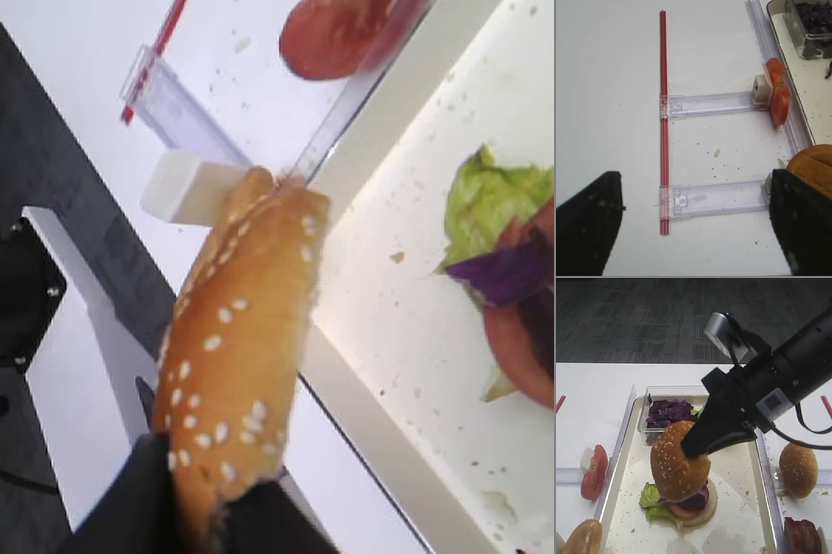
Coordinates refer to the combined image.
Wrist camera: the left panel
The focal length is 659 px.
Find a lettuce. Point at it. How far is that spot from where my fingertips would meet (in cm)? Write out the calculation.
Where the fingertips would meet: pixel (197, 487), depth ≈ 11.9 cm
Lettuce: pixel (486, 203), depth ≈ 23.2 cm
Ahead = object depth − fingertip depth = 23.2 − 11.9 = 11.3 cm
Right of the fingertips ≈ 10.0 cm
Down from the fingertips ≈ -6.8 cm
Total distance = √(ahead² + right² + down²) = √(11.3² + 10.0² + (-6.8)²) = 16.6 cm
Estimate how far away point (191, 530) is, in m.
0.09
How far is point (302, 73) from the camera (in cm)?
28.6
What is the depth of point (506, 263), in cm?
21.7
